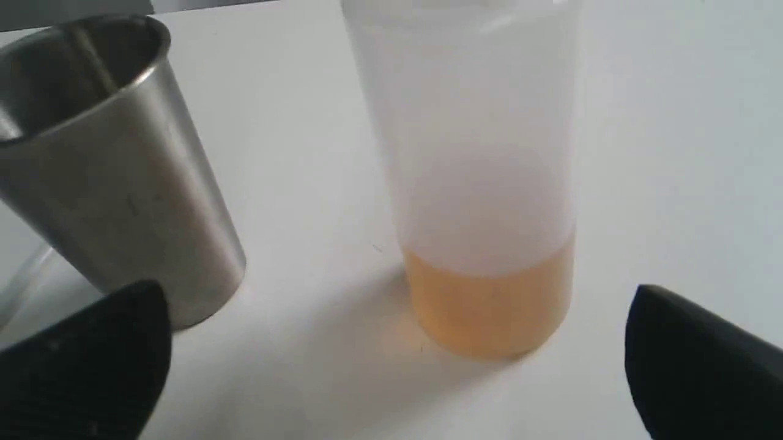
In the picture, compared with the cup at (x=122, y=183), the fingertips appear lower.
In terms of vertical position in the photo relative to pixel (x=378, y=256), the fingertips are further down.
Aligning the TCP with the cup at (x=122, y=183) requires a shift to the left.
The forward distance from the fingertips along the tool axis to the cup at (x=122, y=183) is 7cm.
